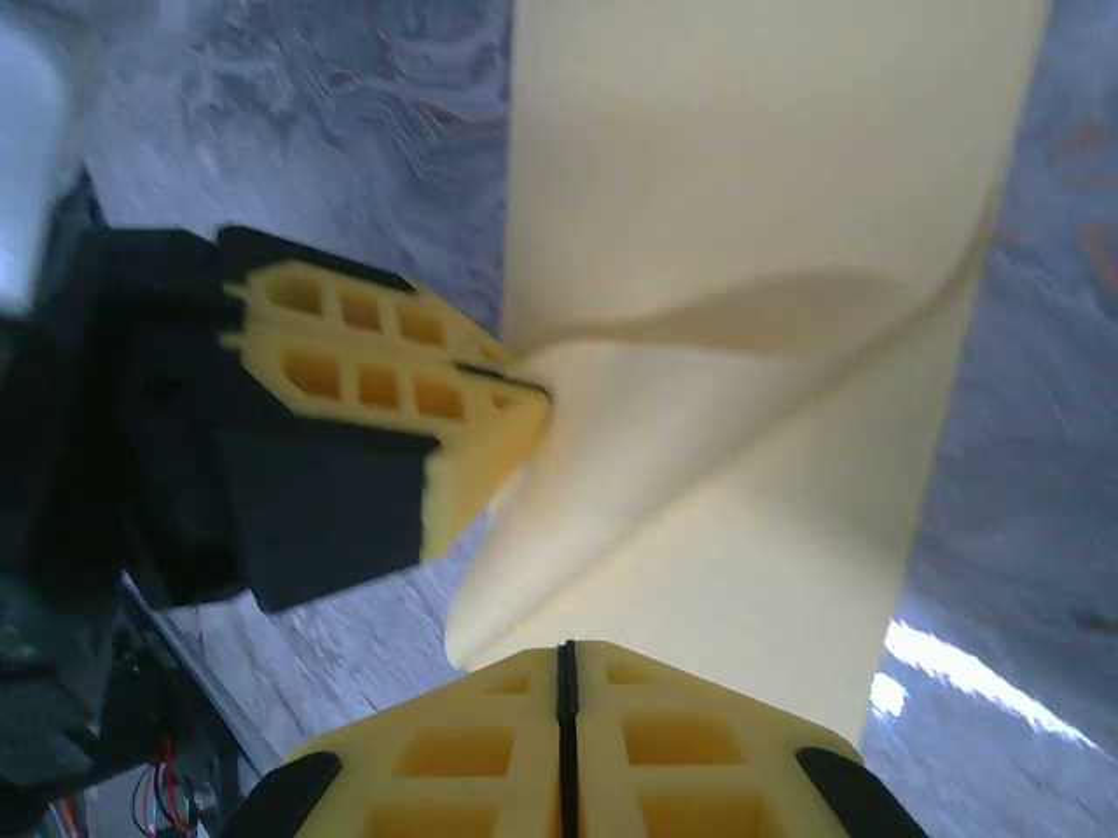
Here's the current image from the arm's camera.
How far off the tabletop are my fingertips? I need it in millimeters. About 46 mm.
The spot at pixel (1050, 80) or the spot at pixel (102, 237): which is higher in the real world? The spot at pixel (102, 237).
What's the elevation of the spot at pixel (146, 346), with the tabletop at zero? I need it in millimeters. About 76 mm.
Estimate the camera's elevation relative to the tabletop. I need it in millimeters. About 108 mm.
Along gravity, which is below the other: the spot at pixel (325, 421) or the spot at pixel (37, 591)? The spot at pixel (325, 421).
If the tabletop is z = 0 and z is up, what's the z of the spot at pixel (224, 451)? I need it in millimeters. About 72 mm.
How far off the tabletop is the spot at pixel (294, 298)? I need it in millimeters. About 48 mm.
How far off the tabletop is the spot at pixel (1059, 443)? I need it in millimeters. About 0 mm.
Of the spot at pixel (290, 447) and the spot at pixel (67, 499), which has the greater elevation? The spot at pixel (67, 499).
